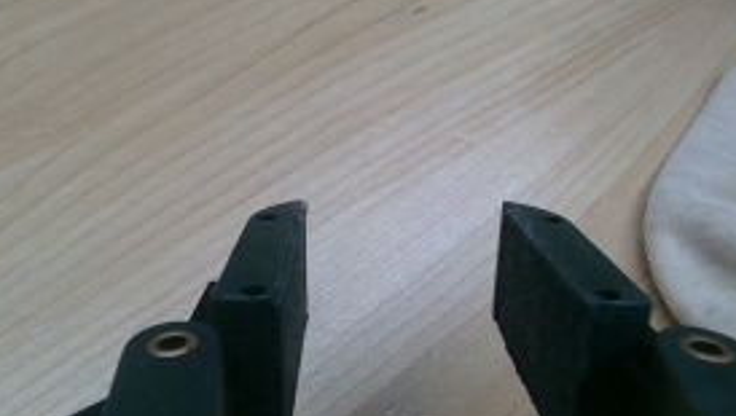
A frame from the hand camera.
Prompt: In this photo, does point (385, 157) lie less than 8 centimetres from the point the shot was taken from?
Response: nope

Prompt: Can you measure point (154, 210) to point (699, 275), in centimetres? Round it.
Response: The real-world distance between point (154, 210) and point (699, 275) is approximately 14 centimetres.

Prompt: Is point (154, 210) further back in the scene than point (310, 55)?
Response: nope

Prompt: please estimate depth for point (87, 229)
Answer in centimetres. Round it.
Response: Point (87, 229) appears at a camera distance of 15 centimetres.

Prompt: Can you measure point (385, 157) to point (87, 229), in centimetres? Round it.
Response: The 3D distance between point (385, 157) and point (87, 229) comes to 9 centimetres.

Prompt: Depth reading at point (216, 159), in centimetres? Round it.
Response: The estimated depth of point (216, 159) from the camera is 17 centimetres.

